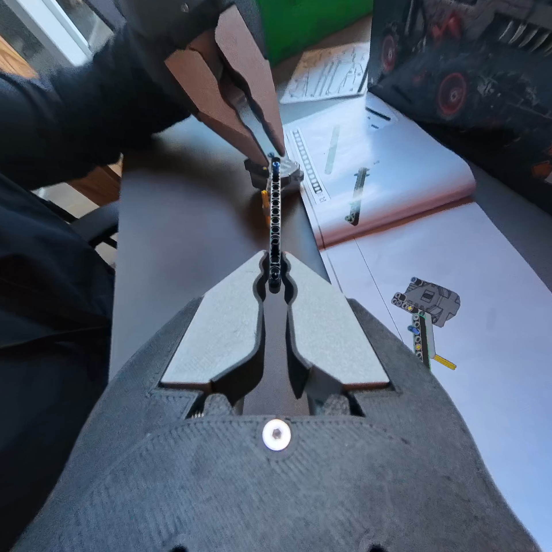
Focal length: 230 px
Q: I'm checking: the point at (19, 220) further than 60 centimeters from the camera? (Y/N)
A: N.
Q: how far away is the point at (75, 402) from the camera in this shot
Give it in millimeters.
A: 241
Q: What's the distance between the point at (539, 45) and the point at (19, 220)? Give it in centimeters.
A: 45.2
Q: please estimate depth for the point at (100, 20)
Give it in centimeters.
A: 358.8
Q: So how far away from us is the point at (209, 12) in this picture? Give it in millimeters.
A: 167
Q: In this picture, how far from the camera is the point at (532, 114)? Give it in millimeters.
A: 148
